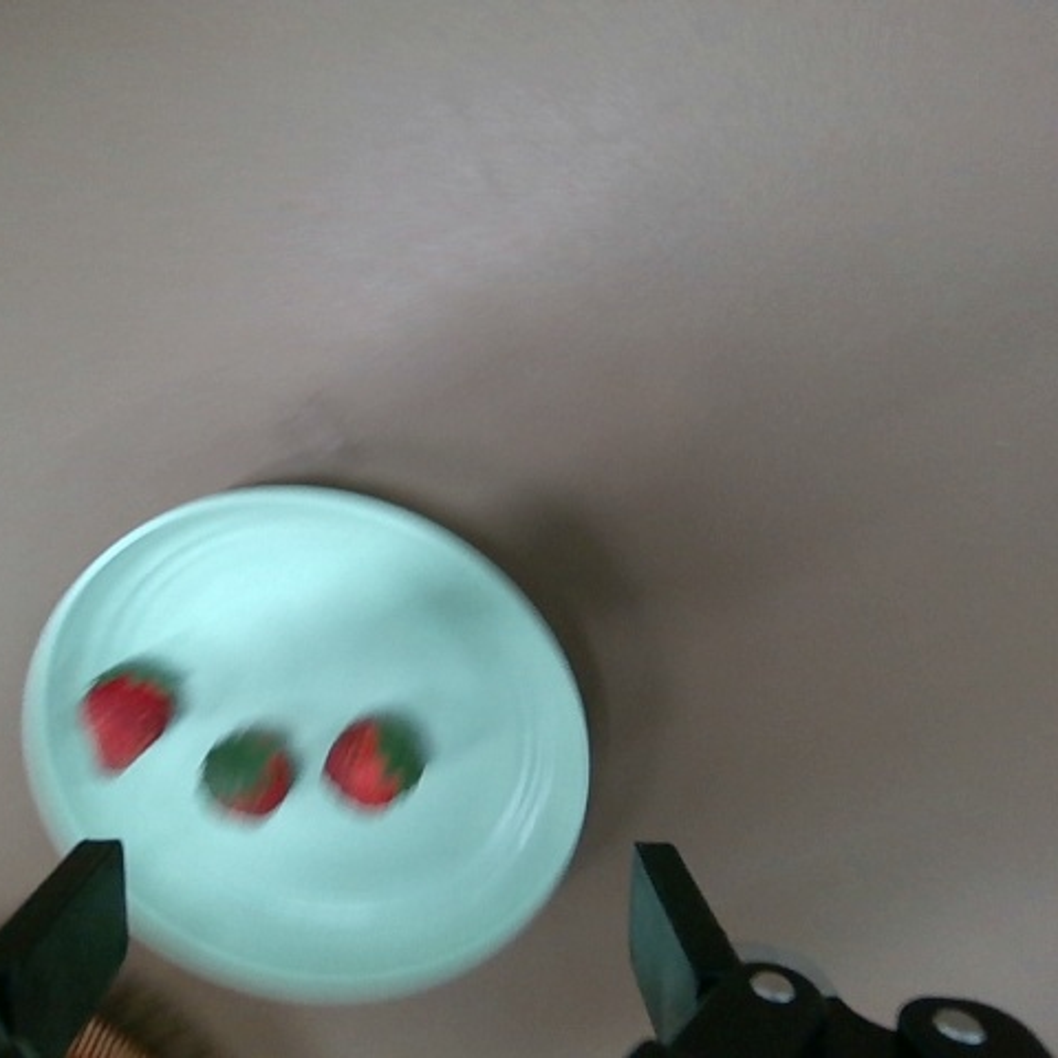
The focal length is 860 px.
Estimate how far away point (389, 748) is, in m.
0.298
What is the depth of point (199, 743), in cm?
32.2
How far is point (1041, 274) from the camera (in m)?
0.255
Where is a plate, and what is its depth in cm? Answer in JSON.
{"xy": [474, 642], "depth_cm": 29.8}
